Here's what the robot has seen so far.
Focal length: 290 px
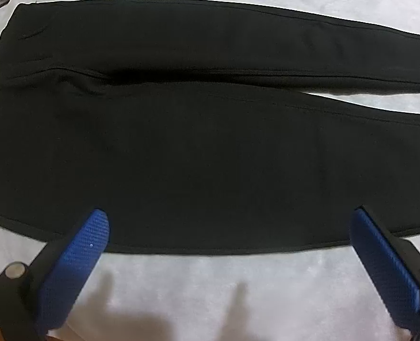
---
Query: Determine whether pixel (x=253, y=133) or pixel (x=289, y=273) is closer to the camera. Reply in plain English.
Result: In the comparison between pixel (x=253, y=133) and pixel (x=289, y=273), the closer to the camera is pixel (x=289, y=273).
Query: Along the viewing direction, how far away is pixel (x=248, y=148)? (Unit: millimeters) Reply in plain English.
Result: In this image, the depth of pixel (x=248, y=148) is roughly 271 mm.
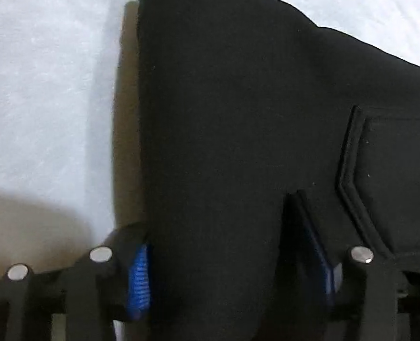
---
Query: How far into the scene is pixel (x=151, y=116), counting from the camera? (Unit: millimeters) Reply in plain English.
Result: The picture puts pixel (x=151, y=116) at a depth of 118 mm.
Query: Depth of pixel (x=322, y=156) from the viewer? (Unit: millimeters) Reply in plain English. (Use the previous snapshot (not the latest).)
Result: The range from the camera to pixel (x=322, y=156) is 269 mm.
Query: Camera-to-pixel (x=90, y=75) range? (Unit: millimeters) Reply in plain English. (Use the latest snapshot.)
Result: The camera is separated from pixel (x=90, y=75) by 112 mm.
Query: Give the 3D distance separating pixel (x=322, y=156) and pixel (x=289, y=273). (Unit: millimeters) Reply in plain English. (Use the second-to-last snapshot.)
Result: The Euclidean distance from pixel (x=322, y=156) to pixel (x=289, y=273) measures 116 mm.
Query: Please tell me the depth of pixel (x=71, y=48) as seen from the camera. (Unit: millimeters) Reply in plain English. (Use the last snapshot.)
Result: The estimated depth of pixel (x=71, y=48) from the camera is 111 mm.
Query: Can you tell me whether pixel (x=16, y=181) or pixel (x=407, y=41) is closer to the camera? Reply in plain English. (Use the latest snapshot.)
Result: Between pixel (x=16, y=181) and pixel (x=407, y=41), the lens is nearest to pixel (x=16, y=181).
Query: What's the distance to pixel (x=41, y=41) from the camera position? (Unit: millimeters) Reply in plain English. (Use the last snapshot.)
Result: Seen from the camera, pixel (x=41, y=41) lies at a depth of 106 mm.
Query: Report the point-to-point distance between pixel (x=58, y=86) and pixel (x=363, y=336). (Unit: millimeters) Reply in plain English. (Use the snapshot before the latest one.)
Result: The segment joining pixel (x=58, y=86) and pixel (x=363, y=336) has a length of 399 mm.
